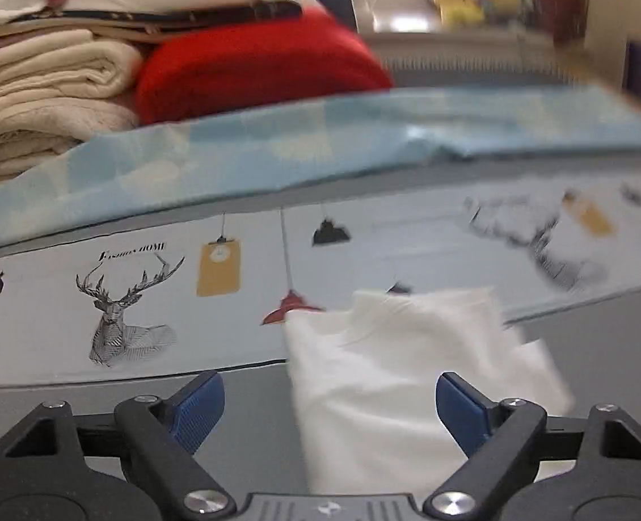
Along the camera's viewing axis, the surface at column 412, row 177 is 0.744 m out.
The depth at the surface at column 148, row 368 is 0.460 m.
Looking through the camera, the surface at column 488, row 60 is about 1.342 m away.
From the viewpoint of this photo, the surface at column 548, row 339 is 0.440 m away.
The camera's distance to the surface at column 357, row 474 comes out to 0.310 m.
